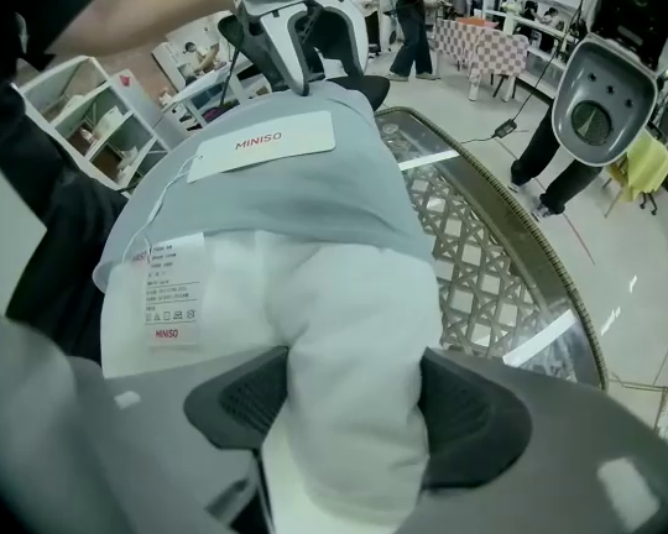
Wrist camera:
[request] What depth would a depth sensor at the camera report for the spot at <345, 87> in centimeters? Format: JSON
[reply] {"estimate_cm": 76.5}
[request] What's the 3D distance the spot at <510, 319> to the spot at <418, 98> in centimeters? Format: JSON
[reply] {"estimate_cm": 228.1}
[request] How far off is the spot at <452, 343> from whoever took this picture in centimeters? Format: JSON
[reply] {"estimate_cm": 17.2}
